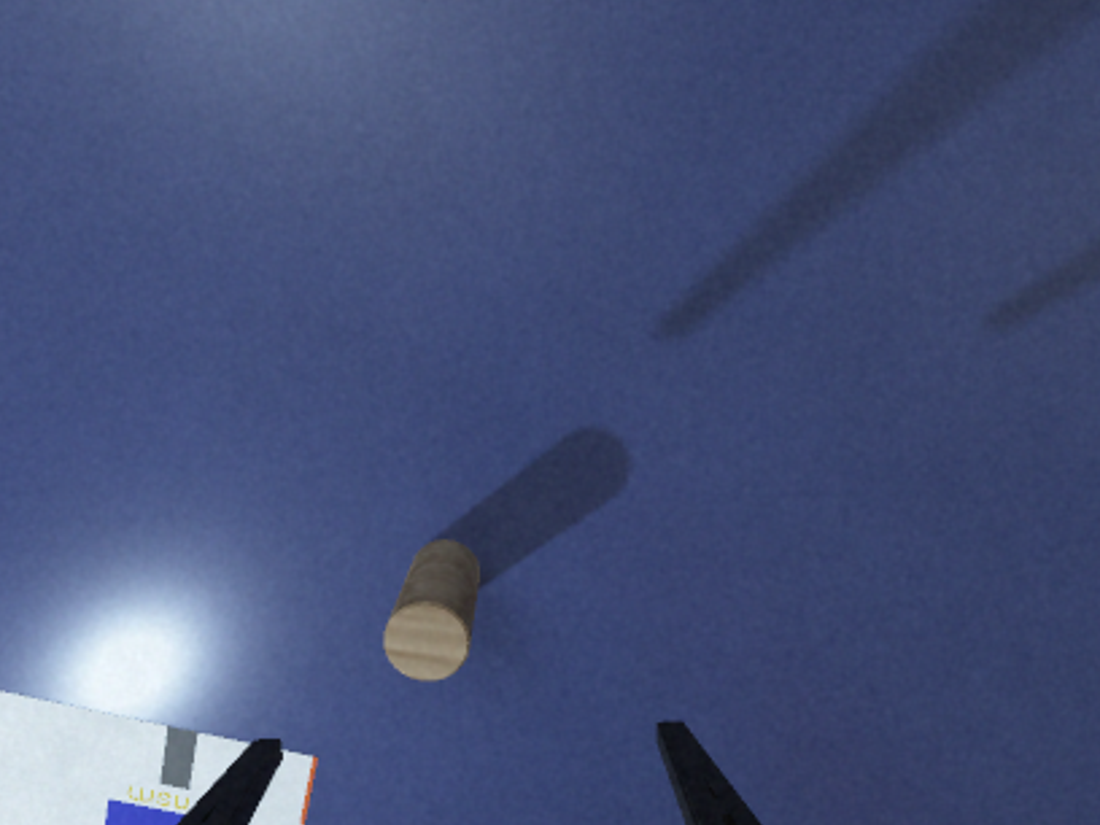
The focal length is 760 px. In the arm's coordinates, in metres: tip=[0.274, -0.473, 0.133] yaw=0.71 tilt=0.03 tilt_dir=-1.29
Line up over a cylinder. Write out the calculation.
Cylinder: at (435, 613)
Going straight down, the gripper lands at: (489, 566)
Gap right in the image ≈ -0.010 m
Gap up in the image ≈ 0.006 m, ignoring height (the point only appears below the landing spot because of the viewpoint)
Image right, in the arm's axes = (cos(yaw), sin(yaw)) = (cos(0.71), sin(0.71)) = (0.758, 0.652)
Image up, in the arm's axes = (-sin(yaw), cos(yaw)) = (-0.652, 0.758)
Move = gap right × image right + gap up × image up = -0.010 × (0.758, 0.652) + 0.006 × (-0.652, 0.758) = (-0.011, -0.002) m
Goal = tip + move = (0.274, -0.473) + (-0.011, -0.002) = (0.263, -0.475) m
Length of the move = √((-0.011)² + (-0.002)²) = 0.011 m
Lined up already (within 0.02 m)? 0.011 < 0.02, so yes
